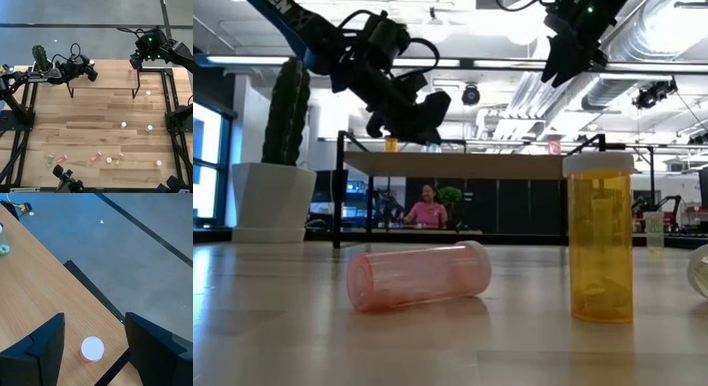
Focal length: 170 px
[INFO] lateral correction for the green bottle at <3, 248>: Left
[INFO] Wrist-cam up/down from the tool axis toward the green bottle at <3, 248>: Up
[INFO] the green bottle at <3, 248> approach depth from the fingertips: 20.9 cm
